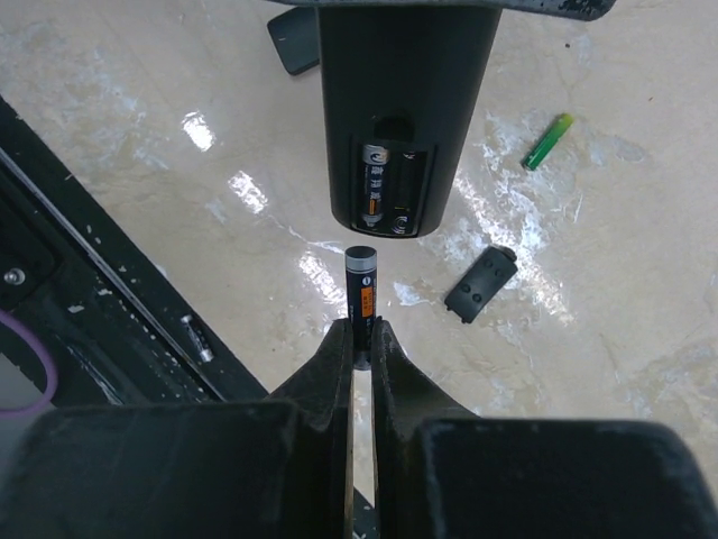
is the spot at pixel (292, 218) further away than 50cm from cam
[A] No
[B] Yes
A
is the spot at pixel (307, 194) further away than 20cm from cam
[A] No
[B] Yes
B
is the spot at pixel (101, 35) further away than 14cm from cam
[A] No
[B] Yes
B
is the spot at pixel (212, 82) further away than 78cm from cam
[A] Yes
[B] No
B
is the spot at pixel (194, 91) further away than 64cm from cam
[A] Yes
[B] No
B
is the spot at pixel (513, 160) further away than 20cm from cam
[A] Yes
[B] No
A
